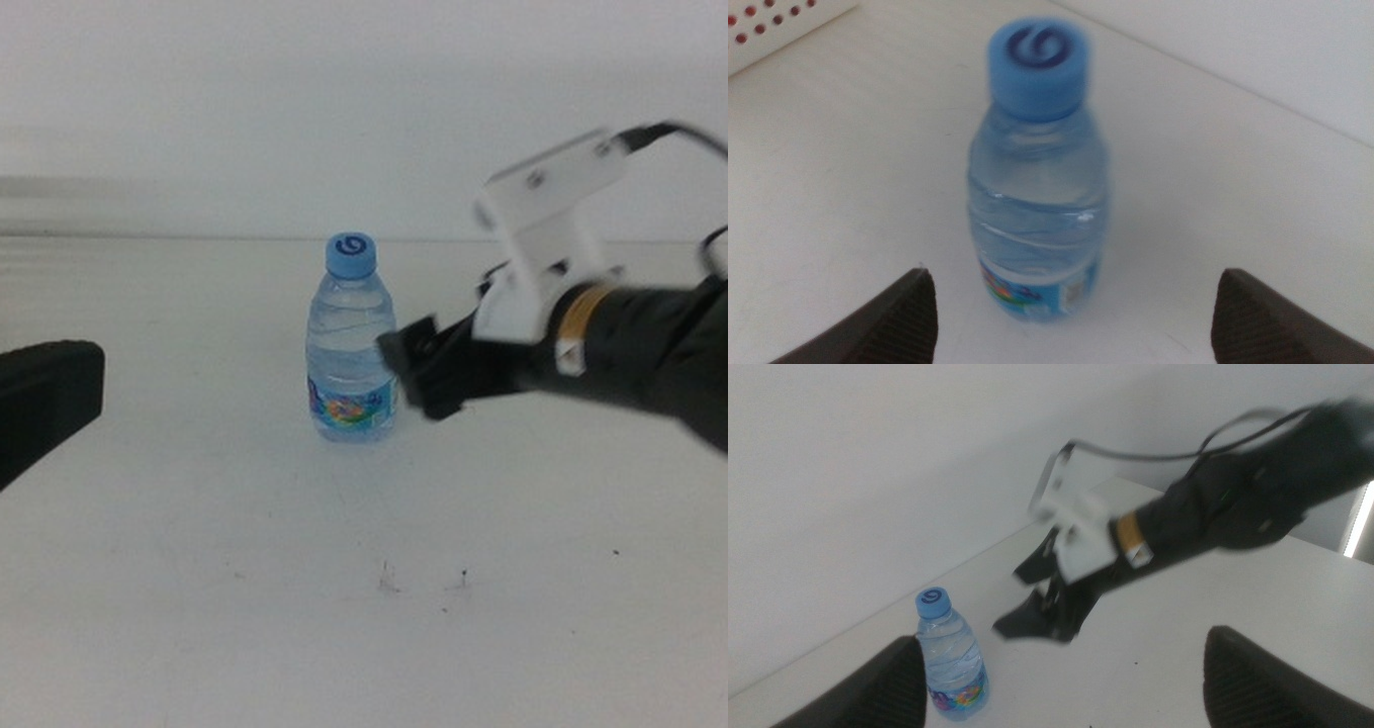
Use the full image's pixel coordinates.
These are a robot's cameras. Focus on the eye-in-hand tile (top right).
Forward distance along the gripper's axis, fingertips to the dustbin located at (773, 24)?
Around 29 cm.
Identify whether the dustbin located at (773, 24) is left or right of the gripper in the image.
Left.
